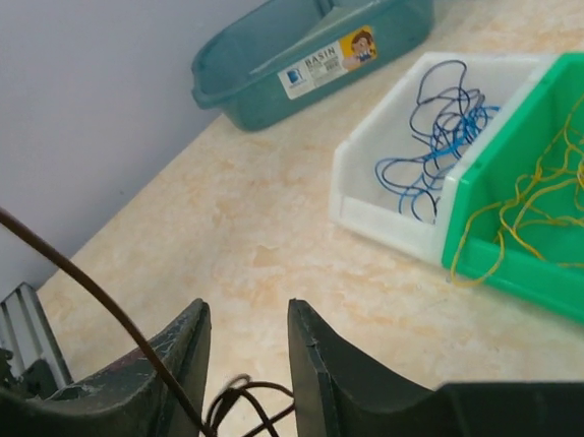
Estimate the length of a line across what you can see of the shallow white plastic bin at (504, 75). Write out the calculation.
True size ≈ 18.6 cm
Edges: (370, 238), (474, 54)
Size in the image = sqrt((474 - 370)^2 + (238 - 54)^2) = 211 px
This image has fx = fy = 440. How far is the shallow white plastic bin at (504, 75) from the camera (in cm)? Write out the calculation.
Distance from the camera = focal length * true size / size in the image = 440 * 18.6 / 211 = 38.8 cm
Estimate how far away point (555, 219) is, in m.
0.328
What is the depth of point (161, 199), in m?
0.658
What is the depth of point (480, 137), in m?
0.316
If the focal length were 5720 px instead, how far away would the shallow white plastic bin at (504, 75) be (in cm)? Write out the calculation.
Distance from the camera = focal length * true size / size in the image = 5720 * 18.6 / 211 = 504.2 cm
